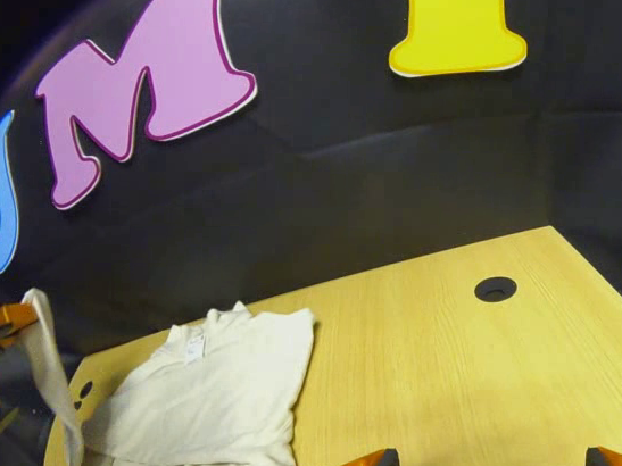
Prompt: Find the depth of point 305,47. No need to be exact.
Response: 39 cm

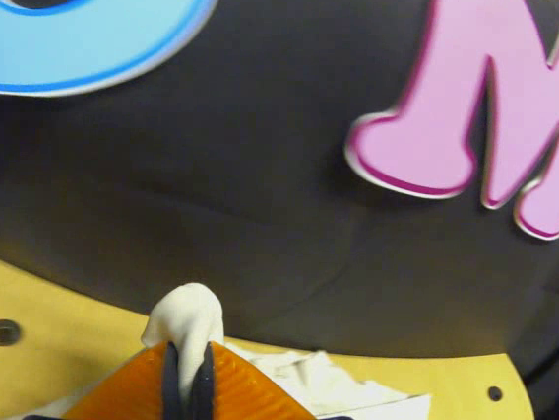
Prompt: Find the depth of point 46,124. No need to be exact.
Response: 19 cm

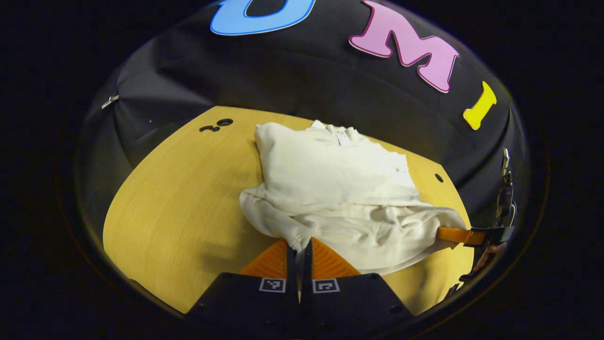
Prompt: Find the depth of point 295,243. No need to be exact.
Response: 12 cm

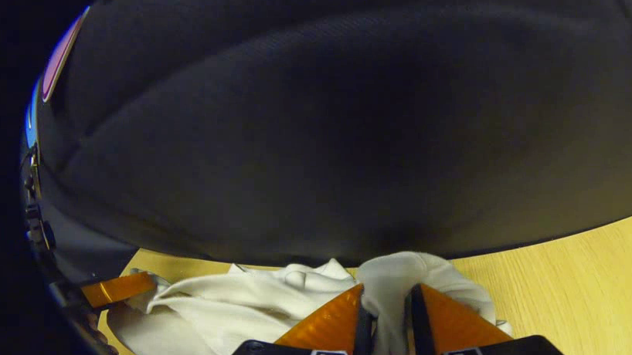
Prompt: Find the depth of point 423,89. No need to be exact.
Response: 9 cm

